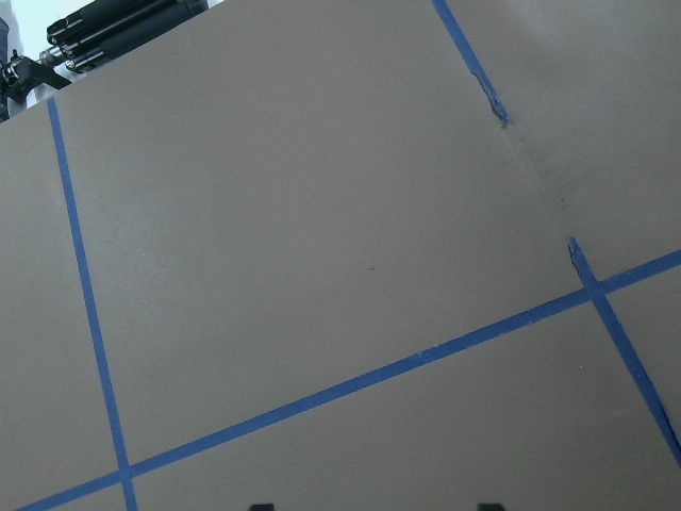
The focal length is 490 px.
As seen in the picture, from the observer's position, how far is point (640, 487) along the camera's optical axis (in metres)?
0.33

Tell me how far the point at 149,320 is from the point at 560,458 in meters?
0.35

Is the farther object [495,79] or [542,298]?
[495,79]

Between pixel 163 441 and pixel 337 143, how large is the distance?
11.68 inches

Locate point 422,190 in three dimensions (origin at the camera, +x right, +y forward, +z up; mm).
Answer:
(67, 408, 56)

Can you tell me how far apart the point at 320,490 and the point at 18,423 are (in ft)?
0.98

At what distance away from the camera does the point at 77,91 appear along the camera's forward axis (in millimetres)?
532

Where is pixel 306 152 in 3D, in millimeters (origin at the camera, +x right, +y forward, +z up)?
(-30, 443, 95)

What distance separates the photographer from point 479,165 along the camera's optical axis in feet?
1.31

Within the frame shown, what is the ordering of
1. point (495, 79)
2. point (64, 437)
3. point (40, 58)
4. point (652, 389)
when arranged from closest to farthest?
1. point (652, 389)
2. point (495, 79)
3. point (64, 437)
4. point (40, 58)

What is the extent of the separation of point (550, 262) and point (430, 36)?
223mm

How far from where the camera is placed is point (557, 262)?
369mm

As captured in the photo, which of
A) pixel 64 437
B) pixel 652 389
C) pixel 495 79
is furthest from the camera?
pixel 64 437

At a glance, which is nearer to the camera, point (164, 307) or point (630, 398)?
point (630, 398)

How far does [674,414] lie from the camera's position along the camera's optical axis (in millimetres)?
329

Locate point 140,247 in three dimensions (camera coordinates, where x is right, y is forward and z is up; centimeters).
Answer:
(-18.9, 46.7, 1.0)

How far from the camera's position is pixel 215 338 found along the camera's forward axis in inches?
16.81

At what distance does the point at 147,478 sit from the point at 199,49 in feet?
1.33

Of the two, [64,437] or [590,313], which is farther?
[64,437]

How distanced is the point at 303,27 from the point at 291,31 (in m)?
0.01

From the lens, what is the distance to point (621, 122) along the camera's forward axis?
1.240 feet

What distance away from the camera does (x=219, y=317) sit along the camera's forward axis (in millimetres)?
430

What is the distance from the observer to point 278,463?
39.0cm
